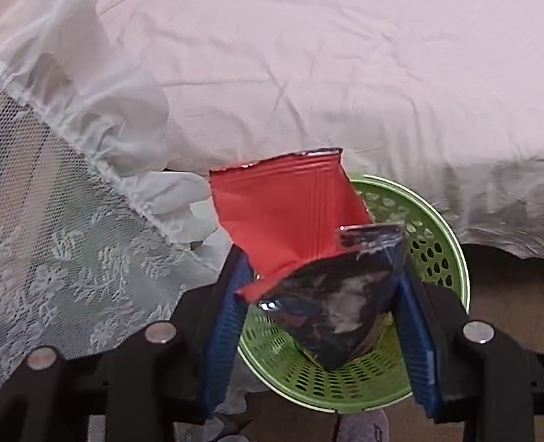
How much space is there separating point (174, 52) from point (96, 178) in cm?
36.8

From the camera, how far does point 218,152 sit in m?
0.538

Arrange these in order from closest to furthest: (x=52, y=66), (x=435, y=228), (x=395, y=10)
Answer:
(x=52, y=66) < (x=435, y=228) < (x=395, y=10)

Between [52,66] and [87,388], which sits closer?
[87,388]

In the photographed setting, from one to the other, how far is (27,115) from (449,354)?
0.803 feet

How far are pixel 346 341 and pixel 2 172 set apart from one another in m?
0.211

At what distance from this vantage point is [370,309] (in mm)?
99

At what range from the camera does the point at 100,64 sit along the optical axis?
0.262 meters

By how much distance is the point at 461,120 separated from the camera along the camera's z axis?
1.590 ft

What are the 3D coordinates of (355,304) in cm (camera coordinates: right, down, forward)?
(2.1, 2.1, 10.0)

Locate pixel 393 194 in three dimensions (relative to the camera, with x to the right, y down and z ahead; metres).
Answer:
(0.140, -0.029, 0.451)

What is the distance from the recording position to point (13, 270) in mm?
218

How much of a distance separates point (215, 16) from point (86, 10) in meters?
0.407

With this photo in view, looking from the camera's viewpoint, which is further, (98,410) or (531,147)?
(531,147)

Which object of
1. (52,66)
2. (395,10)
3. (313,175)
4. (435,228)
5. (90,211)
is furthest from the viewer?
(395,10)

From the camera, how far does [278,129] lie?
0.523 metres

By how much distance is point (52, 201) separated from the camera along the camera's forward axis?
0.242 m

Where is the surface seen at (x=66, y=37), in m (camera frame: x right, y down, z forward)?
(-0.133, -0.108, 0.211)

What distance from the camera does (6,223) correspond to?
0.684ft

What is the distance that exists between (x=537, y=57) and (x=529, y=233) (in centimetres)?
29.5

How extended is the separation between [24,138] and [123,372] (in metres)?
0.201

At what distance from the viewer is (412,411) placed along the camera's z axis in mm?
857

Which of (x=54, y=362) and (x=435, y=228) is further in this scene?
(x=435, y=228)
